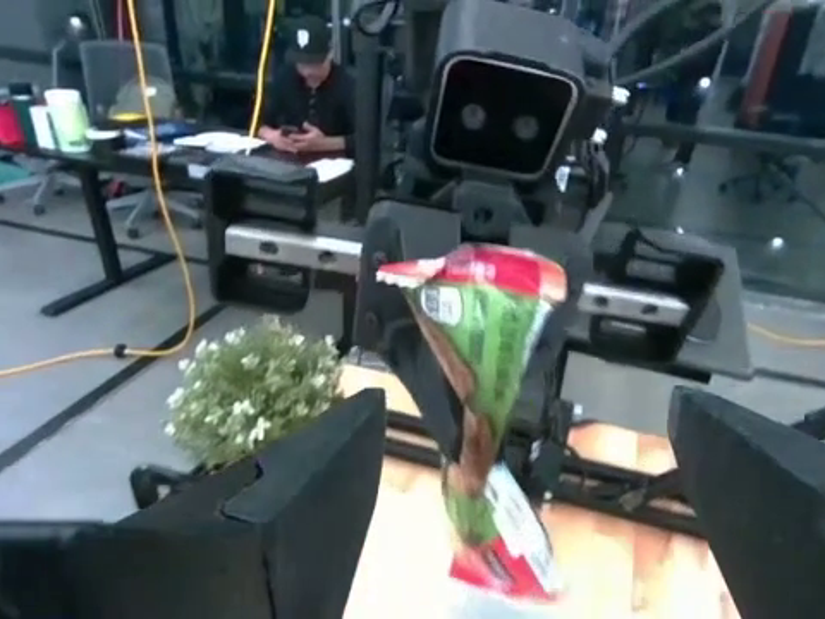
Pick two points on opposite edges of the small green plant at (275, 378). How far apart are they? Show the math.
True size ≈ 19.1 cm
Edge pixels: (170, 420), (336, 354)
Size in the image = √((336 - 170)² + (420 - 354)²) = 179 px
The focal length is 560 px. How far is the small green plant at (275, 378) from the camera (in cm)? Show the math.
Distance = focal length · true size / size in the image = 560 · 19.1 / 179 = 59.8 cm
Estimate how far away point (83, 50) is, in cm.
352.7
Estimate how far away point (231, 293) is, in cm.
21.2
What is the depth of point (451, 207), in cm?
21.3
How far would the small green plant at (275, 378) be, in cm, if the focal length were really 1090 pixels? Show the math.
Distance = focal length · true size / size in the image = 1090 · 19.1 / 179 = 116.3 cm
